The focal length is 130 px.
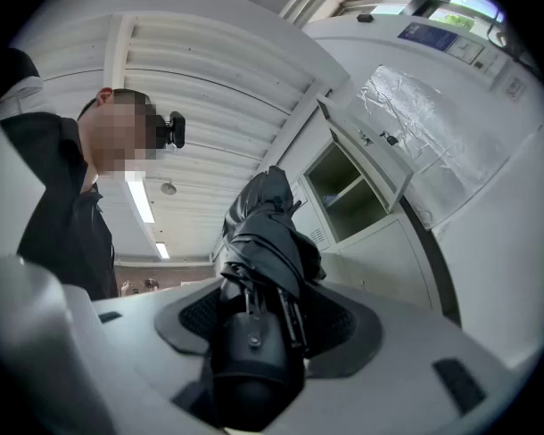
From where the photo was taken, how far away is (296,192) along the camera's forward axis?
0.78m

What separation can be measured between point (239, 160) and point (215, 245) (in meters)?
3.19

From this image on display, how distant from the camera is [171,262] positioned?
366.9 centimetres

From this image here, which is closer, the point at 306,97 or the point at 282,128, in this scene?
the point at 306,97

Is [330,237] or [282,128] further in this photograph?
[282,128]

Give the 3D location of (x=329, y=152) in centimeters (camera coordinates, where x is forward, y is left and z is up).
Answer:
(62.2, -29.6, 33.3)

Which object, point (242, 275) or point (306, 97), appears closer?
point (242, 275)

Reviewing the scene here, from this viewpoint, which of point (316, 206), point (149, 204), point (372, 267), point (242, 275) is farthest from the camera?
point (149, 204)

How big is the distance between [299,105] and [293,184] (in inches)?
44.51

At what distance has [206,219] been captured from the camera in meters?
2.75

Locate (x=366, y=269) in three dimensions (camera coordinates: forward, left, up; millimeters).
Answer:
(433, -360, -200)

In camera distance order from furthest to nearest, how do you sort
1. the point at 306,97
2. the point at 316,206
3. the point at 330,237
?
1. the point at 306,97
2. the point at 316,206
3. the point at 330,237

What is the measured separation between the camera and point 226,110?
1.13 metres

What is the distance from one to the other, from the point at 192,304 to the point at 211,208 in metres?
2.67

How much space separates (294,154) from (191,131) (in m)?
1.21

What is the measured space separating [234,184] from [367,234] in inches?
80.09

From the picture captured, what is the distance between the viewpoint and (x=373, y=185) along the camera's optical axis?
42.7 centimetres

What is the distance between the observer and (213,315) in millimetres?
82

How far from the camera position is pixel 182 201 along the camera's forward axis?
81.26 inches

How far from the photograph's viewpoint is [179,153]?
135.4 centimetres

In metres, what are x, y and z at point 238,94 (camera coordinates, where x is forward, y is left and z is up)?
(1.023, 0.331, 1.212)

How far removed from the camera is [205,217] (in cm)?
265.2

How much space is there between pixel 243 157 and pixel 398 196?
179.3 cm
